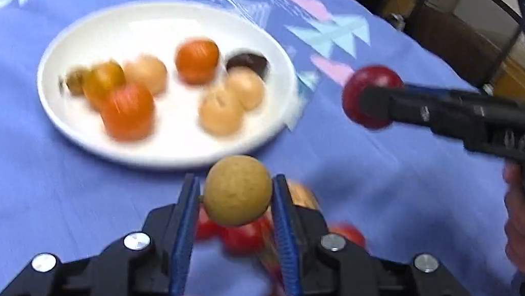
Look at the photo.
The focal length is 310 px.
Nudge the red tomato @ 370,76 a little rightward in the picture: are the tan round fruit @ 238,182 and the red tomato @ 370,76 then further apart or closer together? Further apart
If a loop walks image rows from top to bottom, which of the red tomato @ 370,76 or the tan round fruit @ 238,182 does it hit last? The tan round fruit
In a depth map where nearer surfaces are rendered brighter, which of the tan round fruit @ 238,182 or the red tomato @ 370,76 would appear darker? The red tomato
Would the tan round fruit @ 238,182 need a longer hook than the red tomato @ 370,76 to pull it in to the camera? No
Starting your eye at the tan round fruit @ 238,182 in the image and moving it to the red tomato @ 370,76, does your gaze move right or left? Right
